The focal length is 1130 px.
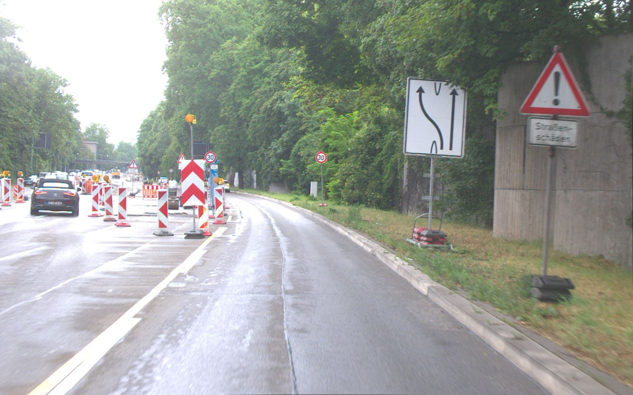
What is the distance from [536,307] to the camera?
39.3ft

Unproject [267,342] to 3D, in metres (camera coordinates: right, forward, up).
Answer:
(-0.45, 10.72, -1.40)

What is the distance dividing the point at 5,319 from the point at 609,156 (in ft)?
44.0

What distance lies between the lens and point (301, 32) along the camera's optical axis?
44989 millimetres

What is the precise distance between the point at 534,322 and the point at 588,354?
1.78m

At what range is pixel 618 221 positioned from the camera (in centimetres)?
2163

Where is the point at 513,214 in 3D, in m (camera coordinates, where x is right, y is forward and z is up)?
(4.78, 27.15, -0.49)

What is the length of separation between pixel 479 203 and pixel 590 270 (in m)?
13.8

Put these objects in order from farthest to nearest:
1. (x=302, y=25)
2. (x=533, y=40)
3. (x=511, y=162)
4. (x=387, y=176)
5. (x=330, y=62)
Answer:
(x=387, y=176) → (x=330, y=62) → (x=302, y=25) → (x=511, y=162) → (x=533, y=40)

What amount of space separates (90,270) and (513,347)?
10.1 m

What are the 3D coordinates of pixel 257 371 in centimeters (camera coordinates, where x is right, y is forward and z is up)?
(-45, 897, -141)

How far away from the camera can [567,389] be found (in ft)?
25.9

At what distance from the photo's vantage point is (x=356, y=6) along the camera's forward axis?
44.4m

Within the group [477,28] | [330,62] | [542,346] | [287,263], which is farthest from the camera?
[330,62]

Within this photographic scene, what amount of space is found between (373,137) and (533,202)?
36265 millimetres

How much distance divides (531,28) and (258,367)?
49.1 feet

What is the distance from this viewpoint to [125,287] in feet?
50.9

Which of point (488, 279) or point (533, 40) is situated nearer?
point (488, 279)

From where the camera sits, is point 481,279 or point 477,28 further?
point 477,28

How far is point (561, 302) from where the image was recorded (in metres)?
12.3

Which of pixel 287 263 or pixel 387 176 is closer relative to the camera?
pixel 287 263

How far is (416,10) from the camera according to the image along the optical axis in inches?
1001

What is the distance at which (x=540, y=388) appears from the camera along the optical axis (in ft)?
27.8
